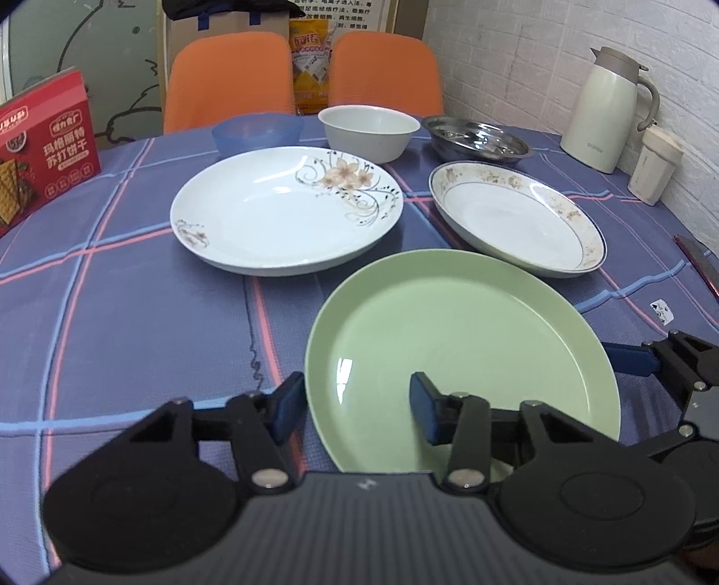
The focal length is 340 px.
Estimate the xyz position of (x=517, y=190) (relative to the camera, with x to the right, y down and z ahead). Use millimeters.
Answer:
(161, -119, 329)

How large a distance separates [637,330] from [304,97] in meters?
1.25

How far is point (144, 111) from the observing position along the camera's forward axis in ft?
3.31

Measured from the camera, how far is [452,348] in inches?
7.30

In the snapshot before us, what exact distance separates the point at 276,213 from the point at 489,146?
0.977 feet

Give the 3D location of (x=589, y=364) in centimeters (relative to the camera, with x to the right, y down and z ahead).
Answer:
(13.4, 4.0, 17.0)

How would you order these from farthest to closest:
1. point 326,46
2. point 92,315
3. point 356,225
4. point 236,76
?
point 326,46, point 236,76, point 356,225, point 92,315

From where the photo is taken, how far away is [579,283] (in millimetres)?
248

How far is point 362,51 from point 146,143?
2.292ft

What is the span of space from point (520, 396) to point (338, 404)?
97 millimetres

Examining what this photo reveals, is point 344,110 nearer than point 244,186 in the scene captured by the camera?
No

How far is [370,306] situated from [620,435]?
0.18 m

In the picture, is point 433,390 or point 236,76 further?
point 236,76

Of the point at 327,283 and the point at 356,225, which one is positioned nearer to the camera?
the point at 327,283

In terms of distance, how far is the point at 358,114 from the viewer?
1.238 ft

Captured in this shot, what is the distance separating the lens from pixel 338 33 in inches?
41.00

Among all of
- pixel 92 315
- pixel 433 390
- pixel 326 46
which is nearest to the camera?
pixel 433 390

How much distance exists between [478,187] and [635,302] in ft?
0.65

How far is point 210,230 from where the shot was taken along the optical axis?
0.760ft

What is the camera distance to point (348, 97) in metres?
0.83

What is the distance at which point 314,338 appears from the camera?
0.17 m

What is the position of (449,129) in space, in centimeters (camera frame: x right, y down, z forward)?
(10.4, -22.2, 39.3)

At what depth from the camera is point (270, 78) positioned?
708 mm
